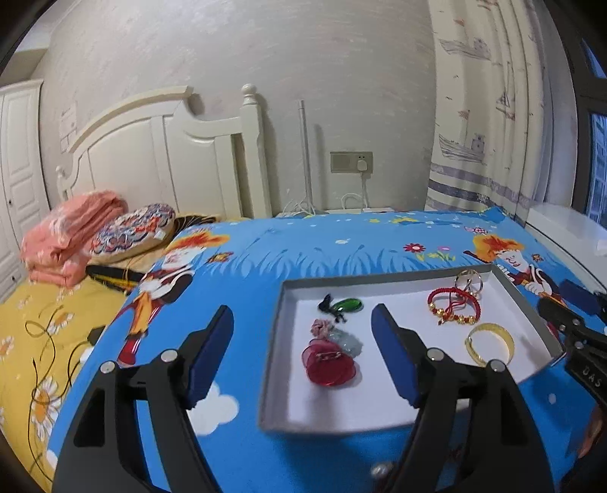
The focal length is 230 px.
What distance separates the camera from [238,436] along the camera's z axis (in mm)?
135

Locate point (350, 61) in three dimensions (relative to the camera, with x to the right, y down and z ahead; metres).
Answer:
(0.189, -0.746, 0.693)

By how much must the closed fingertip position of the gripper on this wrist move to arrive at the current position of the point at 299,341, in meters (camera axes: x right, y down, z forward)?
(-0.003, 0.056, 0.091)

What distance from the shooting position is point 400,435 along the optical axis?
124 millimetres

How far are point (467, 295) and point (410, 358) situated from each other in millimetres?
212

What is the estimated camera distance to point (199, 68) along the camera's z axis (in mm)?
710

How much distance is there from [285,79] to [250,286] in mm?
839

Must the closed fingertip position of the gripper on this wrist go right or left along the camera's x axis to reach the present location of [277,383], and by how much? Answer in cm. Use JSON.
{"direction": "left", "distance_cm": 2.1}

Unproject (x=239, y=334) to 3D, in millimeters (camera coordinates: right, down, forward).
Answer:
(-69, 92, 236)

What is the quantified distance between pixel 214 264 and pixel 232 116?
749mm

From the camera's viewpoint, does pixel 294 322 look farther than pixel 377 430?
Yes

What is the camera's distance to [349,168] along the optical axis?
91.0cm

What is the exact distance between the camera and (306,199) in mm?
913

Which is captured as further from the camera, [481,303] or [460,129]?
[460,129]

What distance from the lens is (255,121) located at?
0.77 m

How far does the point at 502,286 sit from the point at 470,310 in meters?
0.07

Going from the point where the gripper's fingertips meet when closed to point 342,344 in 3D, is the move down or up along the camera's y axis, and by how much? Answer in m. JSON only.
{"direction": "down", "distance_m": 0.051}

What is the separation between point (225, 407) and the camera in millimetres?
159

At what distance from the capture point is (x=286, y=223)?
475mm

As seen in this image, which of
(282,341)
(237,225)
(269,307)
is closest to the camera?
(282,341)

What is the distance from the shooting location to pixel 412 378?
65mm

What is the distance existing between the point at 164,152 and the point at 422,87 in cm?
116.0

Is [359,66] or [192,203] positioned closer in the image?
[359,66]

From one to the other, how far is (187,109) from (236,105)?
8.57 inches

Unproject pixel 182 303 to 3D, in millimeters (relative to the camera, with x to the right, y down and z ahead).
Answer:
(-164, 73, 284)

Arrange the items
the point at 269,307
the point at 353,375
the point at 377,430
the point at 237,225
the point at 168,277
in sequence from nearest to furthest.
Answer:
1. the point at 377,430
2. the point at 353,375
3. the point at 269,307
4. the point at 168,277
5. the point at 237,225

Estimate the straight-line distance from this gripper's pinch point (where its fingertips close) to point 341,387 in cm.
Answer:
9.6
